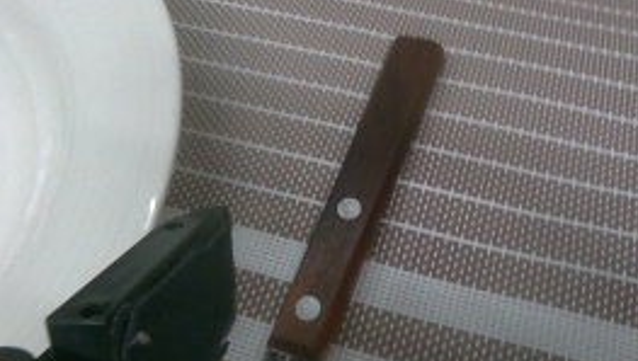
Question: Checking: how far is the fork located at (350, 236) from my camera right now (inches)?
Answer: 5.1 inches

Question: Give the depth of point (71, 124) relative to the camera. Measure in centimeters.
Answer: 13.8 centimeters

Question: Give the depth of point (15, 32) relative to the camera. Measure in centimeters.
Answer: 16.2 centimeters

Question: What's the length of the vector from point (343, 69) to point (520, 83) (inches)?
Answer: 2.2 inches

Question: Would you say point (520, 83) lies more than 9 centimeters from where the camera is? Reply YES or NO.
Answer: YES

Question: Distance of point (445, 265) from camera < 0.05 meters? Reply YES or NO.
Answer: NO

